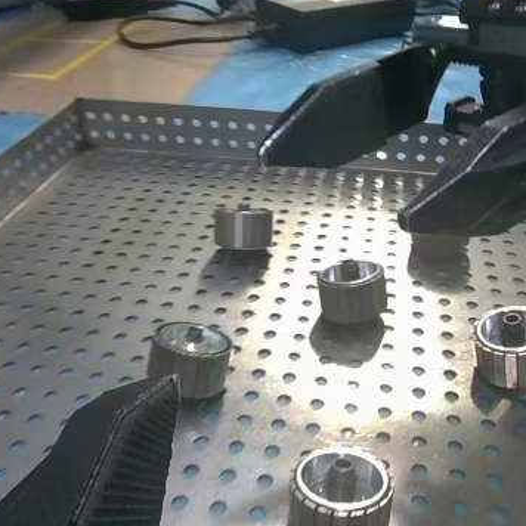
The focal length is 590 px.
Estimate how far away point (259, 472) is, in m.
0.233
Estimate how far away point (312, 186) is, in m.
0.434
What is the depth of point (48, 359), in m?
0.284
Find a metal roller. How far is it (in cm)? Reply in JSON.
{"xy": [514, 337], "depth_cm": 27.7}
